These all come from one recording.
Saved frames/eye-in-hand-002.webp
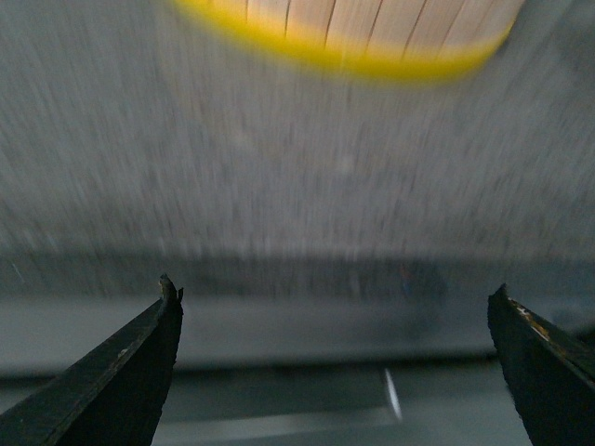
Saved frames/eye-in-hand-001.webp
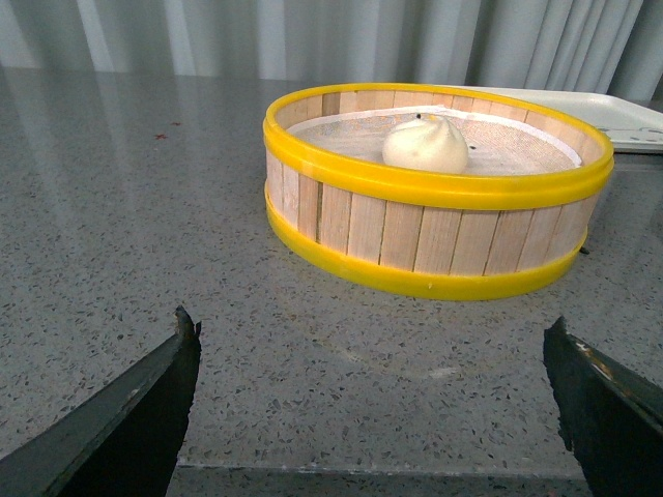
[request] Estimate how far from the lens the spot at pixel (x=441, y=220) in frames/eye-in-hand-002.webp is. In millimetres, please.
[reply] 162
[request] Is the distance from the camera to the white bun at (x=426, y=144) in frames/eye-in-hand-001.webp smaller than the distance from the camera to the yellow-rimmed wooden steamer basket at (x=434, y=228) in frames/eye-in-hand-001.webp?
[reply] No.
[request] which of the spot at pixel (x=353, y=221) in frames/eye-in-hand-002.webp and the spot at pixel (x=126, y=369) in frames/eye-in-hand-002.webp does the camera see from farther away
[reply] spot at pixel (x=353, y=221) in frames/eye-in-hand-002.webp
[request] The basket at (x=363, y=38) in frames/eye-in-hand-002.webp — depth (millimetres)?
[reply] 175
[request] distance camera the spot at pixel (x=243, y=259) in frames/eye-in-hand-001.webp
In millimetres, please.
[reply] 239
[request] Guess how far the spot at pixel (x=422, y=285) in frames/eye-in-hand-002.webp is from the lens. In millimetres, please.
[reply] 142
